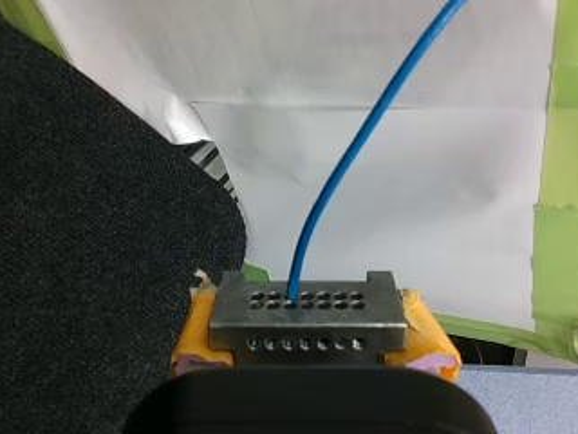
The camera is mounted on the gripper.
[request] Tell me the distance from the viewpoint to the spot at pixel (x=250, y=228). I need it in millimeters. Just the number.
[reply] 509
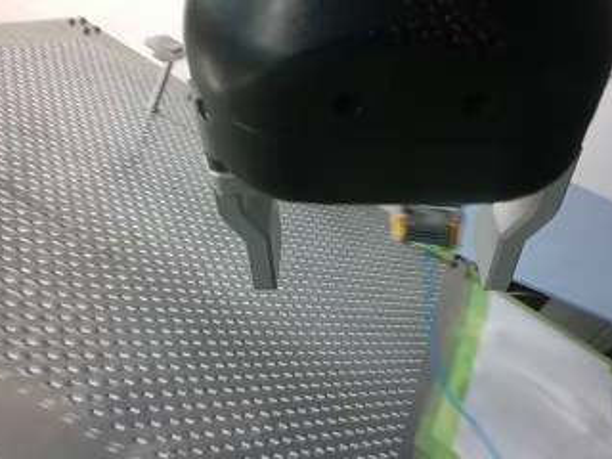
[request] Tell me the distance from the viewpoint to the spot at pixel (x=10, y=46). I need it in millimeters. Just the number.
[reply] 849
